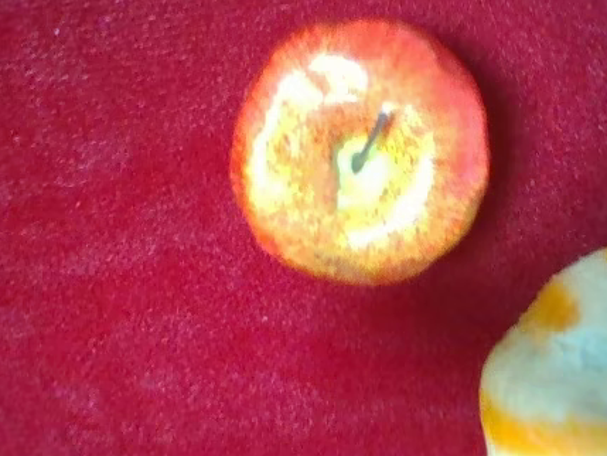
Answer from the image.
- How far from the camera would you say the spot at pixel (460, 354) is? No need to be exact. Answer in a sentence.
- In camera coordinates, the spot at pixel (460, 354) has a depth of 0.29 m.
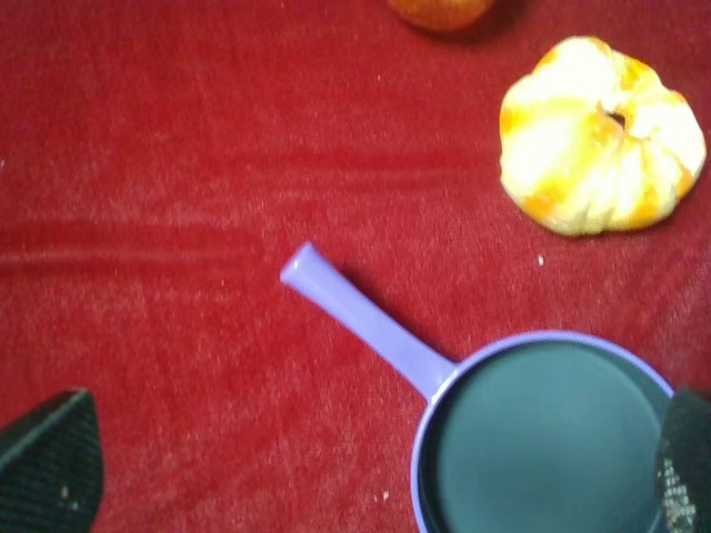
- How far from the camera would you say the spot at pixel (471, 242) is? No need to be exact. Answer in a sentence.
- In camera coordinates, the spot at pixel (471, 242) has a depth of 0.39 m.
